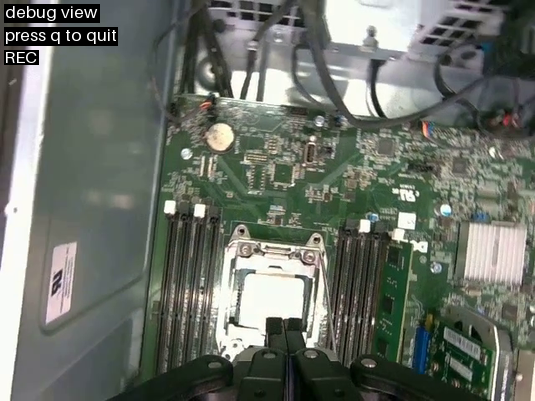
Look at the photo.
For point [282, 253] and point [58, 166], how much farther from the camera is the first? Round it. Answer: 5 inches
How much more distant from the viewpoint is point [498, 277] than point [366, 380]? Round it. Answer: 5 inches
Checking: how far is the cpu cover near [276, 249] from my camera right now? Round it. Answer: 9 inches
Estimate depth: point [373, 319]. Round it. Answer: 9 inches
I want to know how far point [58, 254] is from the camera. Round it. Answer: 5 inches
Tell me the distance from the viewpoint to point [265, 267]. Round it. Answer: 9 inches
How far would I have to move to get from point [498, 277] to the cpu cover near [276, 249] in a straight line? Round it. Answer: 7 inches
